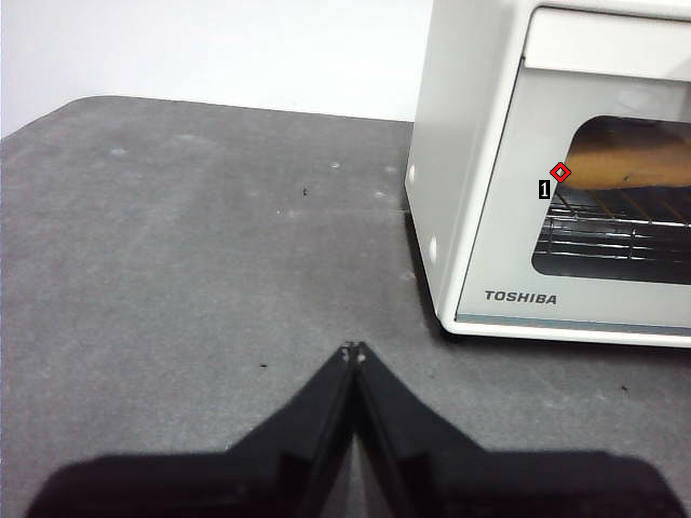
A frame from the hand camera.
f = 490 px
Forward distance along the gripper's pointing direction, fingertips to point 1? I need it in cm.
12
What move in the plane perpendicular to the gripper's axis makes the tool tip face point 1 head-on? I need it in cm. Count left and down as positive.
-9, -3
